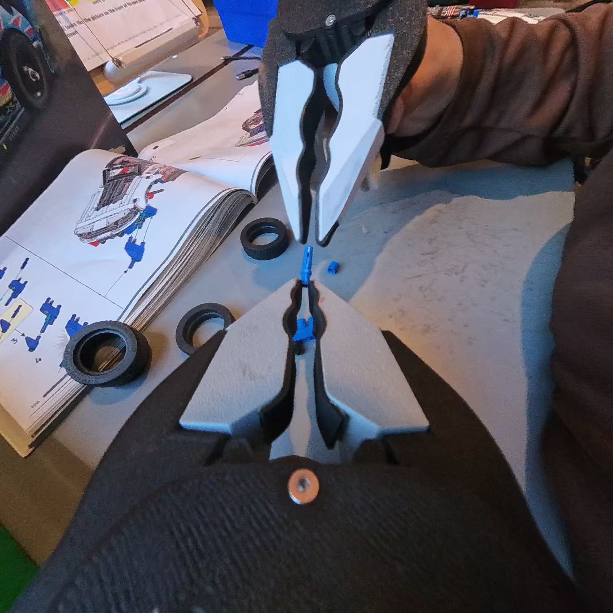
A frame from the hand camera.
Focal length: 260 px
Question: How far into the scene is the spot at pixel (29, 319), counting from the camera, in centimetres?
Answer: I'd estimate 20.4 centimetres.

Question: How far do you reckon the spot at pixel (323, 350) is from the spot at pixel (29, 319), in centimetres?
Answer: About 25.5 centimetres, straight-line.

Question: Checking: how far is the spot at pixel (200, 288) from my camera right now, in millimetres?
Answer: Close to 224 millimetres.

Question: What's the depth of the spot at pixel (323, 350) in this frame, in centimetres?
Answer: Approximately 8.7 centimetres.

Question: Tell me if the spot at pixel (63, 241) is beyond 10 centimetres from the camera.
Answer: yes

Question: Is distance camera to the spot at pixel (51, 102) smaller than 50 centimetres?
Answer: yes

